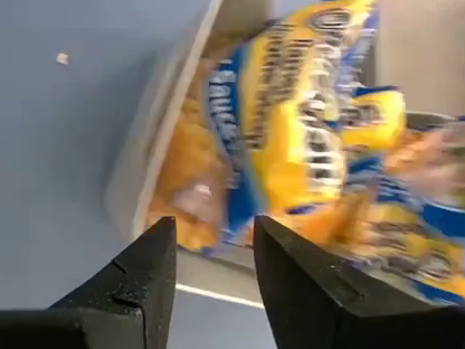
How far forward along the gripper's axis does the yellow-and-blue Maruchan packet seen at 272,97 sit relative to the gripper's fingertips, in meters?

0.046 m

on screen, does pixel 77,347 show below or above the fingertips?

below

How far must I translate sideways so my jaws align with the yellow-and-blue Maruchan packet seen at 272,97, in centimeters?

right by 2.2 cm

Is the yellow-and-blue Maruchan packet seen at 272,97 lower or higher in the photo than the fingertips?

higher

